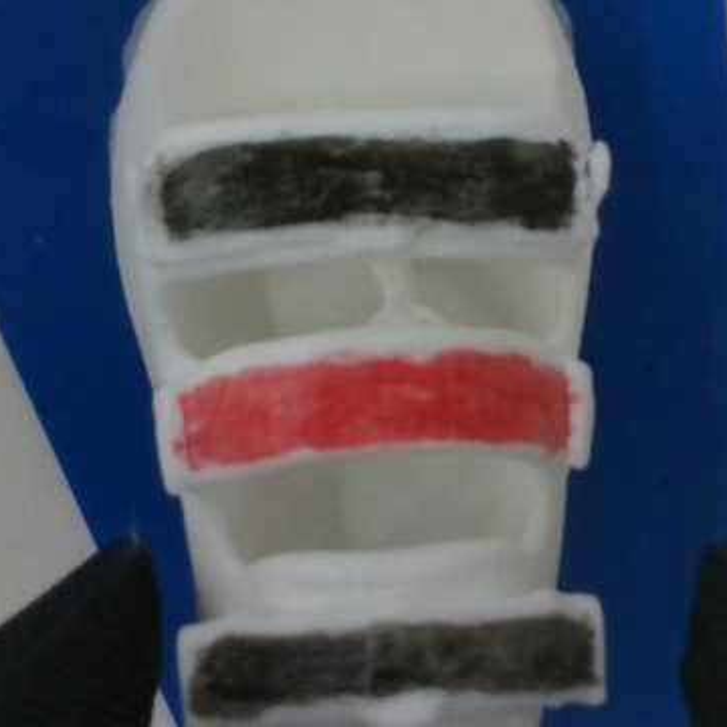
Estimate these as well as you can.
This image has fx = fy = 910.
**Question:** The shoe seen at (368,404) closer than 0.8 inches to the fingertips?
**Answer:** no

